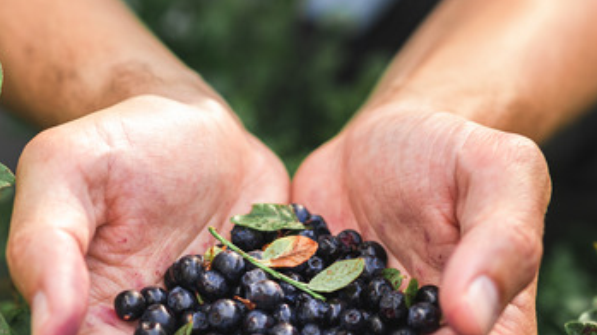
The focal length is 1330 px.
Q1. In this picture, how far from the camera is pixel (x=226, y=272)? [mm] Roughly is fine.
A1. about 458 mm

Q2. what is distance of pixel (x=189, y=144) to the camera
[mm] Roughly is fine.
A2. about 479 mm

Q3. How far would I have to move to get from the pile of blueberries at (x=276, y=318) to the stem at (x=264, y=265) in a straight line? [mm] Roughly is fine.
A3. about 21 mm

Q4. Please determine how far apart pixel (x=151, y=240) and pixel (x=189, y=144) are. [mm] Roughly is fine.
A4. about 37 mm

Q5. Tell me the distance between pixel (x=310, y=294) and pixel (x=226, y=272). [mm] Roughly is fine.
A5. about 30 mm

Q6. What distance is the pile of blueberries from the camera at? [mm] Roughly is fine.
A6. about 445 mm

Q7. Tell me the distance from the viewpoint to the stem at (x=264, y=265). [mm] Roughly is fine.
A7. about 455 mm

